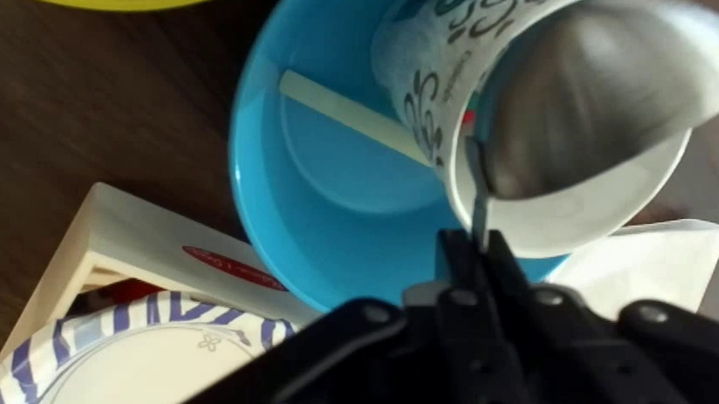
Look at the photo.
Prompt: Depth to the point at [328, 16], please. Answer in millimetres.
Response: Around 267 millimetres

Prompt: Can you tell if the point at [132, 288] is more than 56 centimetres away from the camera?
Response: No

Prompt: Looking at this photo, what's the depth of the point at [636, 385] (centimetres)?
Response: Around 9.3 centimetres

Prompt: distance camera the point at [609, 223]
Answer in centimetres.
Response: Around 21.6 centimetres

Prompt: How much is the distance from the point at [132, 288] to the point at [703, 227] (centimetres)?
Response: Around 34.0 centimetres

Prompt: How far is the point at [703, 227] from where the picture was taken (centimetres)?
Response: Around 39.3 centimetres

